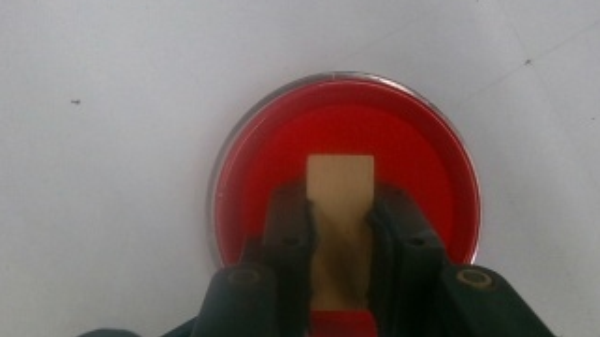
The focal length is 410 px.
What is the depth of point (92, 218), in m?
0.122
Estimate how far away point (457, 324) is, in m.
0.064
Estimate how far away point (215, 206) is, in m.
0.114
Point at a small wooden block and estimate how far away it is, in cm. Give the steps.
Location: (341, 191)
Edges: (340, 156), (340, 307)
Apparent size = 307 − 156 = 151 px
Physical size ≈ 3.4 cm
Depth = focal length × physical size ÷ apparent size = 410 × 3.4 ÷ 151 = 9.2 cm
